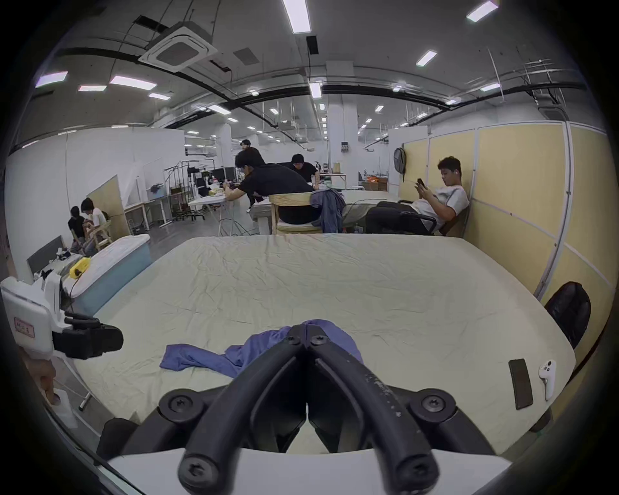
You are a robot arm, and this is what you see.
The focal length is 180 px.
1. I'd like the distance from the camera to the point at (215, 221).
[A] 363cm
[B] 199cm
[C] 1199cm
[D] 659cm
[A]
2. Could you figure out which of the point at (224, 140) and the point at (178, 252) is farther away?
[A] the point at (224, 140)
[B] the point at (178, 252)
[A]
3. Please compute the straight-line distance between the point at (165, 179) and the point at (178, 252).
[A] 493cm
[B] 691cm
[A]
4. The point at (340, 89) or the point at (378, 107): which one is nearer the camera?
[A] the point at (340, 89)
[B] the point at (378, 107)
[A]
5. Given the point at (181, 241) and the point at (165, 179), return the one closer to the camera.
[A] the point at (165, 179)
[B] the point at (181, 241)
[B]
